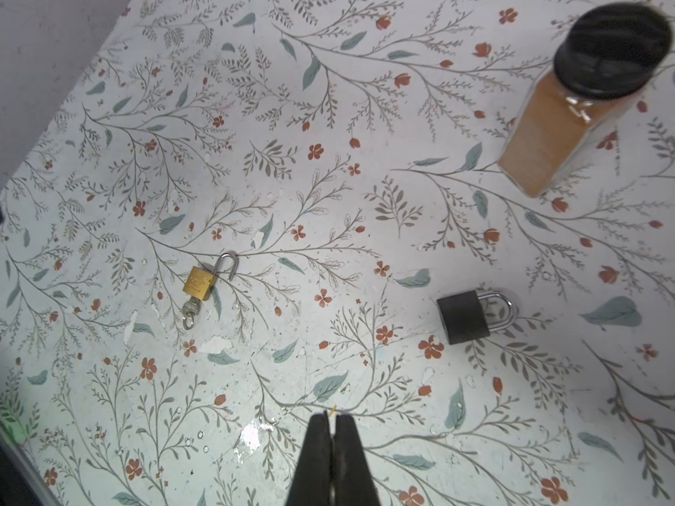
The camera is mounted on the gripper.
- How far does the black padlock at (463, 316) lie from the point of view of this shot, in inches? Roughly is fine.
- The camera is 8 inches from the black padlock at (463, 316).
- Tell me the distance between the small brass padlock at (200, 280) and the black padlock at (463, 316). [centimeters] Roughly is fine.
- I get 23 centimeters.
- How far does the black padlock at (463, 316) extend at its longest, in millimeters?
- 52 millimeters or so.
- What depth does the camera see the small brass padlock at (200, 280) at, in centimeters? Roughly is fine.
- 28 centimeters or so.
